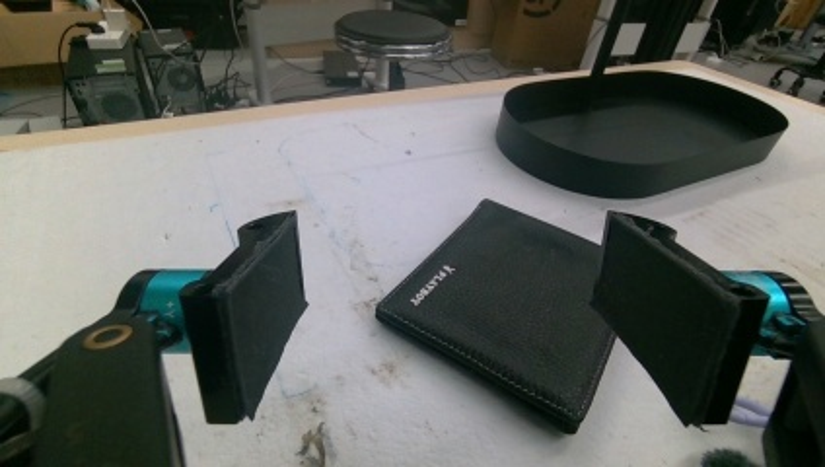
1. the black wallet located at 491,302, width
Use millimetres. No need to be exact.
approximately 96 mm
